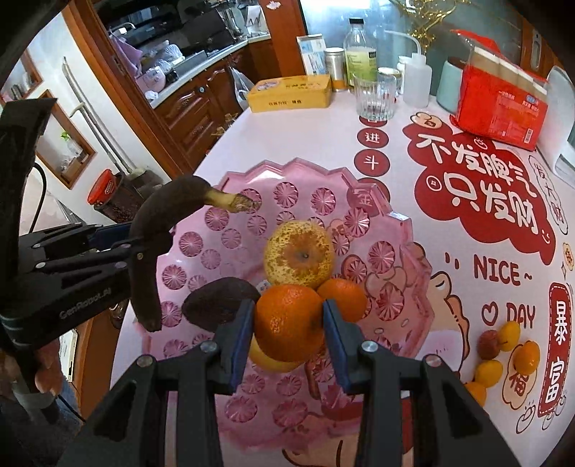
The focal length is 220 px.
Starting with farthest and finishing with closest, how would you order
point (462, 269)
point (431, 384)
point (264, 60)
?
point (264, 60), point (462, 269), point (431, 384)

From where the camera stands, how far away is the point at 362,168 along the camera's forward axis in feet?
0.965

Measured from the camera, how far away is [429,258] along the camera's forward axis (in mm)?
215

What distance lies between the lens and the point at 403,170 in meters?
0.280

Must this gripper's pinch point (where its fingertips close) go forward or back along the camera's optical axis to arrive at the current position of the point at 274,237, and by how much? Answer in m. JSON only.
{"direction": "forward", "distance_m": 0.066}

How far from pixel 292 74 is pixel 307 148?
337mm

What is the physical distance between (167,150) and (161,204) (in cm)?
105.7

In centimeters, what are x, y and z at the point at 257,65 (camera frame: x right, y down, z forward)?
(-28.7, -166.9, 148.5)

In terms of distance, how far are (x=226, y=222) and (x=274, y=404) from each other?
19.9 centimetres

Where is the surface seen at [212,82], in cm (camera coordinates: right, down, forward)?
(-52.2, -114.0, 113.6)

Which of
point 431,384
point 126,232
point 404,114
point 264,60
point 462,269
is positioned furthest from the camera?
point 264,60

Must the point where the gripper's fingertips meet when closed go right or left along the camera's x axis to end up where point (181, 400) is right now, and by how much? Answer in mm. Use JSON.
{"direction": "left", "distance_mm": 34}

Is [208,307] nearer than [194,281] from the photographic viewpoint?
Yes

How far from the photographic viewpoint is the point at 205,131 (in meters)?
1.228

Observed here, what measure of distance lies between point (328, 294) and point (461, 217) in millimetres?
224

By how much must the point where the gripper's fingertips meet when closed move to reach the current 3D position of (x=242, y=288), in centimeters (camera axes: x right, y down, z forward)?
(-4.3, 0.1, 6.4)

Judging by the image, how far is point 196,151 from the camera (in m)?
1.199

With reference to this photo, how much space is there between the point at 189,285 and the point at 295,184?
0.163 metres

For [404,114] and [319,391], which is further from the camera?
[404,114]

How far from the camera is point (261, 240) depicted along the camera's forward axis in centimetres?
25.6

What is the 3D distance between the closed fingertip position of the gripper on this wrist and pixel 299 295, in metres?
0.017

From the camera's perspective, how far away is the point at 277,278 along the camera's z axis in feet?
0.603

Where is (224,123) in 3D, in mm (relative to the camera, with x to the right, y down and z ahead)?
(-455, -890, 1345)

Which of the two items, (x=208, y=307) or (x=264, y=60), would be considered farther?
(x=264, y=60)

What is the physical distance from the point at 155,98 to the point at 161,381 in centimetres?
124.3

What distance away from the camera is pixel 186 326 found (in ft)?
0.671

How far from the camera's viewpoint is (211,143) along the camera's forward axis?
4.282 feet
